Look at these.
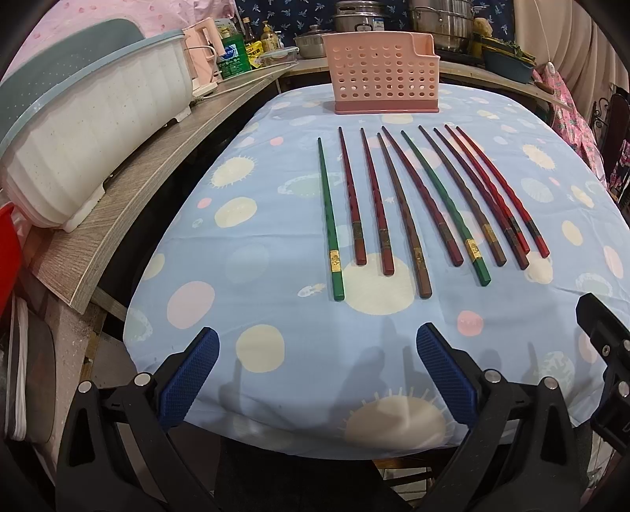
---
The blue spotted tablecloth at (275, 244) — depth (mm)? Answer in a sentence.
Relative to the camera, the blue spotted tablecloth at (275, 244) sits at a depth of 205 millimeters.
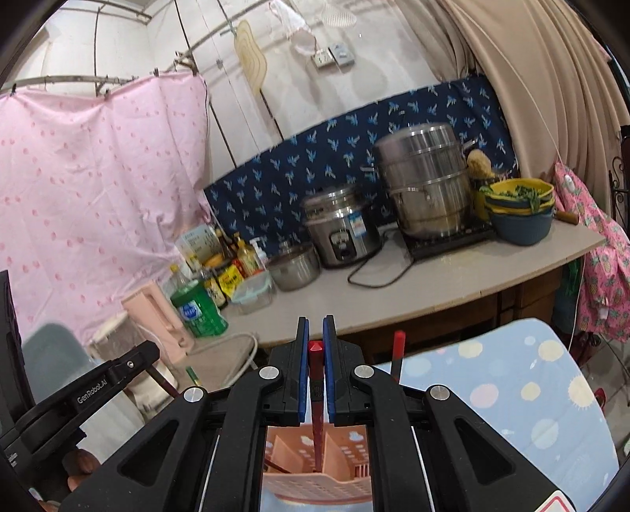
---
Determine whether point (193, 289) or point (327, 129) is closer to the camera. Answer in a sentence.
Out of point (193, 289) and point (327, 129), closest to the camera is point (193, 289).
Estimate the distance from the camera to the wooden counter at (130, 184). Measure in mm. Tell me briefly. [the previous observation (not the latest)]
The depth of the wooden counter at (130, 184) is 224 millimeters.
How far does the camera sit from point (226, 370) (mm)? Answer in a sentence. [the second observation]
As far as I can tell, point (226, 370) is 496 millimeters from the camera.
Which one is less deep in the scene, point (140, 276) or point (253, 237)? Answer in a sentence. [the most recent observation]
Of the two, point (140, 276) and point (253, 237), the one nearest the camera is point (140, 276).
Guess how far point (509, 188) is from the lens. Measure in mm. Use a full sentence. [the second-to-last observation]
The distance from the camera to point (509, 188) comes out to 191 millimeters.
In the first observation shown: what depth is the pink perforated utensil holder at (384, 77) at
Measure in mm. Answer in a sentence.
The depth of the pink perforated utensil holder at (384, 77) is 294 millimeters.
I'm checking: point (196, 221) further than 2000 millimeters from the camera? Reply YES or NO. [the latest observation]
NO
